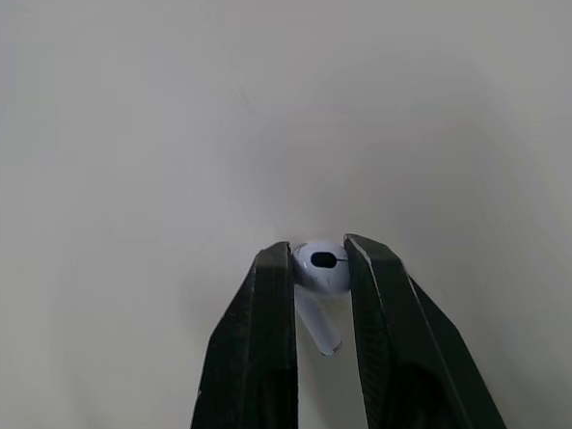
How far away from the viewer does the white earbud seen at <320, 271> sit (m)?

0.089 m

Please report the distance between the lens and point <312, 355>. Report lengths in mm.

100 mm

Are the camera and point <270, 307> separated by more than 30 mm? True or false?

true

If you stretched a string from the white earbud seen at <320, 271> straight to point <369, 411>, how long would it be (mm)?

31 mm

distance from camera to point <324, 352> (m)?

0.100 m

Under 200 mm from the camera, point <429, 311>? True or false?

true

